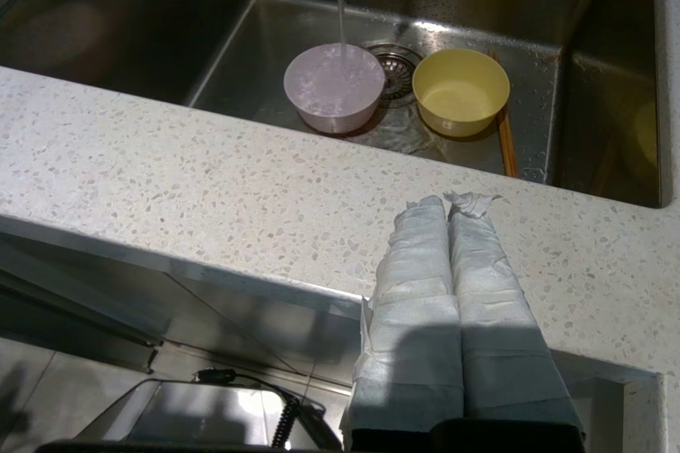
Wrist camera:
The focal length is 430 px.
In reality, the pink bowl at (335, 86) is 12 cm wide.
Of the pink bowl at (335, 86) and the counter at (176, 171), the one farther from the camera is the pink bowl.
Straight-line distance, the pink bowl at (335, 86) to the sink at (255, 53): 16 cm.
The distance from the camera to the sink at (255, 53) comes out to 60 cm.
